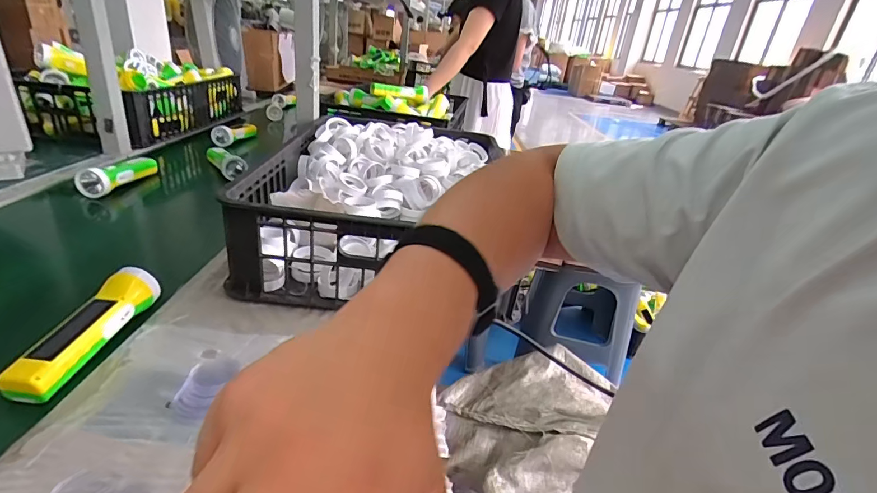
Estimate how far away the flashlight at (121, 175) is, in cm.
84.1
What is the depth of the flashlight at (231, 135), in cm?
122.5
